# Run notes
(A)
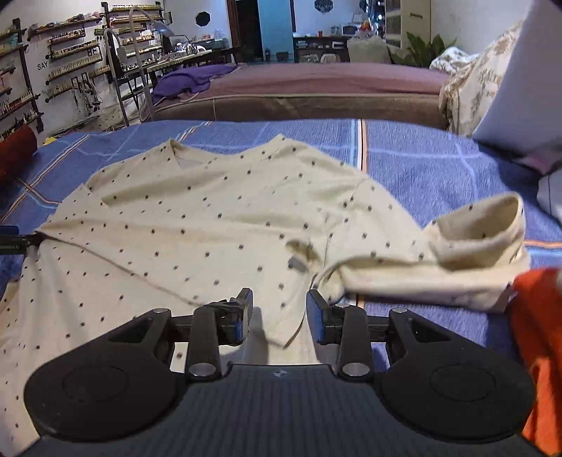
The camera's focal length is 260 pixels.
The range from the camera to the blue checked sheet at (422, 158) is 326 millimeters.
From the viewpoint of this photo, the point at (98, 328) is 175 millimeters away.
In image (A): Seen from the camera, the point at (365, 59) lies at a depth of 1863 millimeters.
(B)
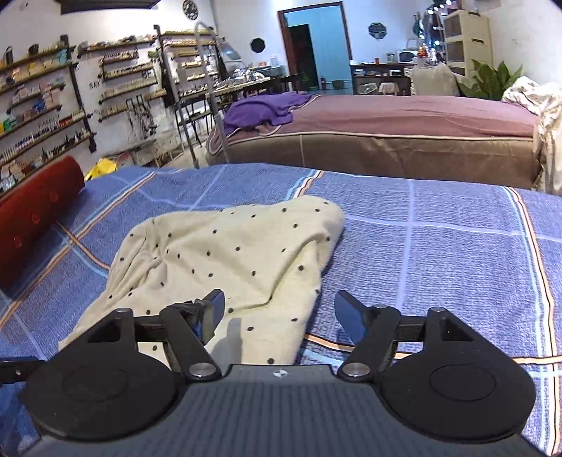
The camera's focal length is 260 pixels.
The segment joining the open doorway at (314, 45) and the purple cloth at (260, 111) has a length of 4416 millimeters.
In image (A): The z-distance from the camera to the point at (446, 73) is 1020 millimeters.
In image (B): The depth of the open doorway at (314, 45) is 4008 millimeters.
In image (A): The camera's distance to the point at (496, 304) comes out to 138 millimeters.
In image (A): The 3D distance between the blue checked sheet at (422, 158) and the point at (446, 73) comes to 1218 millimeters.
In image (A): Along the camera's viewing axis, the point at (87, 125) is 2259 millimeters out.
